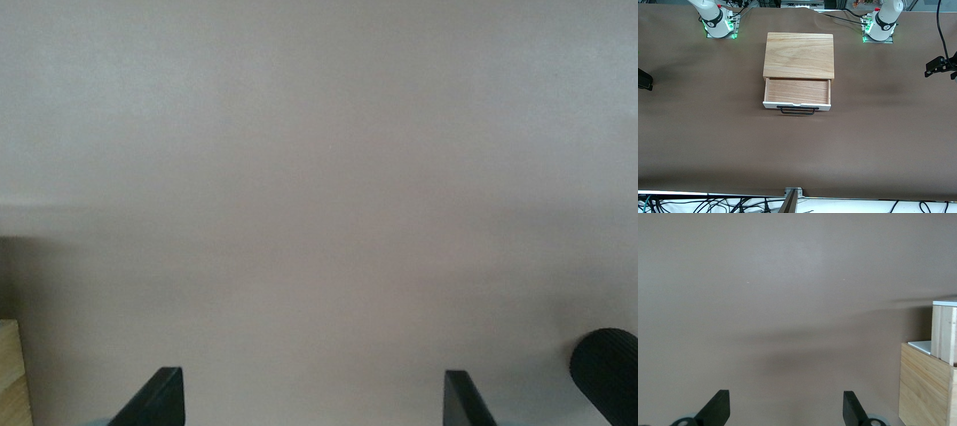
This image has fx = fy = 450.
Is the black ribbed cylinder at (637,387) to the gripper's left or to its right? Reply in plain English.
Hmm, right.
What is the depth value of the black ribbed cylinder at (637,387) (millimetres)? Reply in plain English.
The camera is 459 millimeters from the black ribbed cylinder at (637,387).
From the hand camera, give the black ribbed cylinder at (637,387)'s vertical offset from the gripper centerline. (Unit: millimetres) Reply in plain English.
Around 151 millimeters down, I think.
